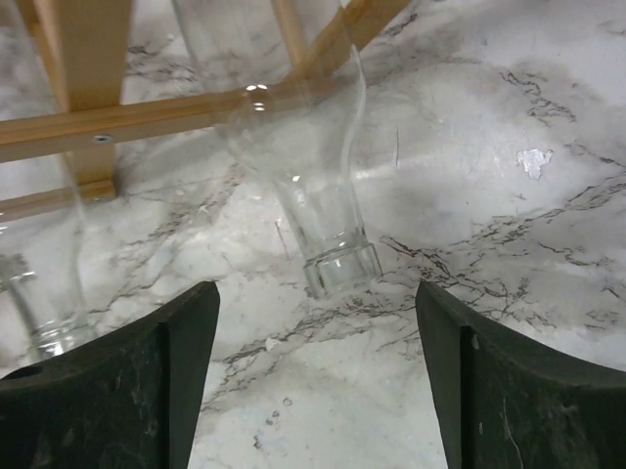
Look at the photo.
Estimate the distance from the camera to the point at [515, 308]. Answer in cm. 21.4 centimetres.
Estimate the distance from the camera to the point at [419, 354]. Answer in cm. 23.1 centimetres.
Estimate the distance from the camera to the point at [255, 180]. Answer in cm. 25.2 centimetres.
